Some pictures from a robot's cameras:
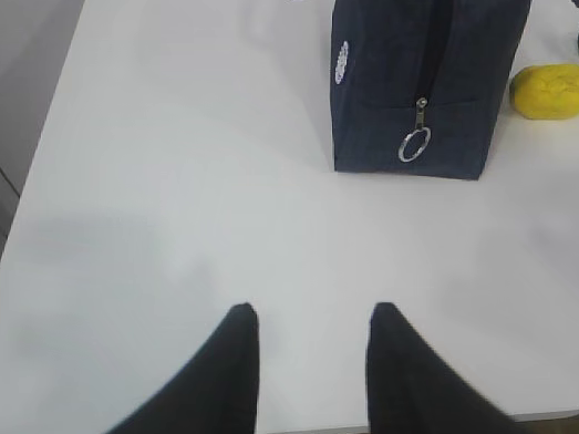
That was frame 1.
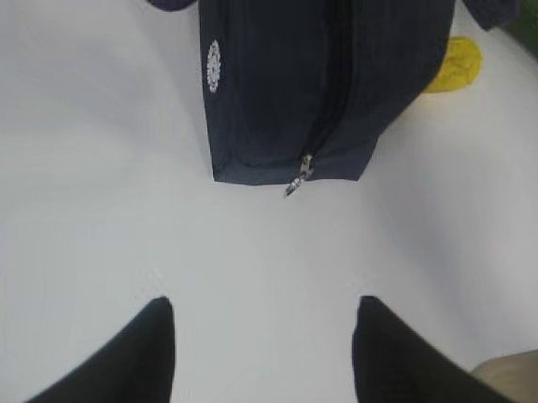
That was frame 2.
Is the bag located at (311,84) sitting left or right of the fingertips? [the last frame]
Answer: right
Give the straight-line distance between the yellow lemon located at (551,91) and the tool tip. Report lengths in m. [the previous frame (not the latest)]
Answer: 0.448 m
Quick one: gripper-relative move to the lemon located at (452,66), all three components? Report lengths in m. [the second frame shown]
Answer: 0.163 m right / 0.047 m up / 0.315 m forward
